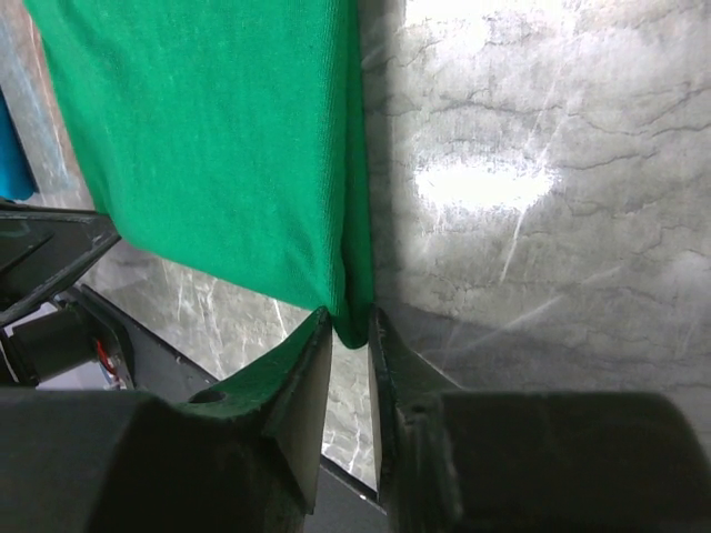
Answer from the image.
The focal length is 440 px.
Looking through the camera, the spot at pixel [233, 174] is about 16.5 centimeters away.
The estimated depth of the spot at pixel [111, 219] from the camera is 26.1 centimeters.
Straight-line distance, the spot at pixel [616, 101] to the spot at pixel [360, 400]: 13.9 centimeters.
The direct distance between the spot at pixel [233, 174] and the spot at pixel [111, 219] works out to 14.1 centimeters.
